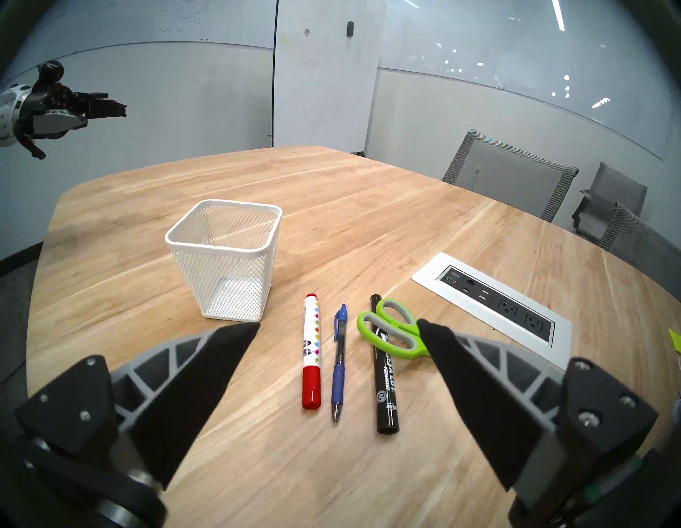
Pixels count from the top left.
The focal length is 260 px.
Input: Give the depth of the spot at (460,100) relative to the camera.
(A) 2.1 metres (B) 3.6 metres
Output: A
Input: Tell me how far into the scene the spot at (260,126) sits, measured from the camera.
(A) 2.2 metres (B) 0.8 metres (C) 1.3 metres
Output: A
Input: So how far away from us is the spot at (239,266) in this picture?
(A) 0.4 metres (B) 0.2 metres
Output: B
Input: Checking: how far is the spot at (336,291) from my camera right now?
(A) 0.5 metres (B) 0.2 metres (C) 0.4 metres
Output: C
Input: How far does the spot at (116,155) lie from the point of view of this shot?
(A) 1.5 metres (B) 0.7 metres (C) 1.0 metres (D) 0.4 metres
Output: A
